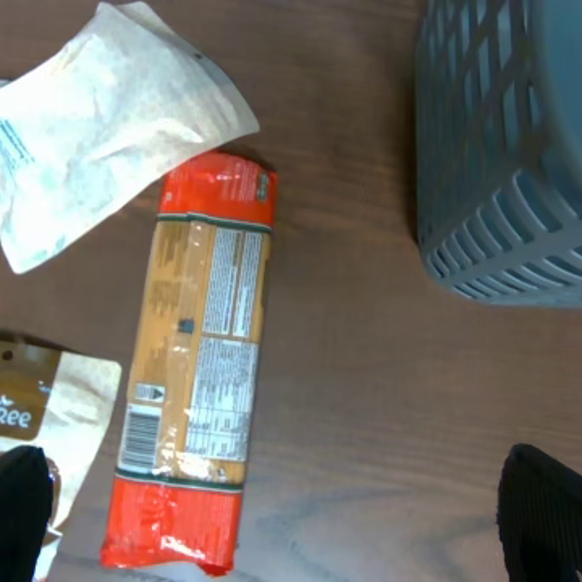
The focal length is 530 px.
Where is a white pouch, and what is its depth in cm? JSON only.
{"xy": [70, 134], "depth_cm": 37.5}
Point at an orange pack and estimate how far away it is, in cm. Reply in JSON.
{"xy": [175, 516], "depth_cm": 34.1}
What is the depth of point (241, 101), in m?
0.410
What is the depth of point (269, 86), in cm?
42.5
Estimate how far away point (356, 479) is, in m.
0.375
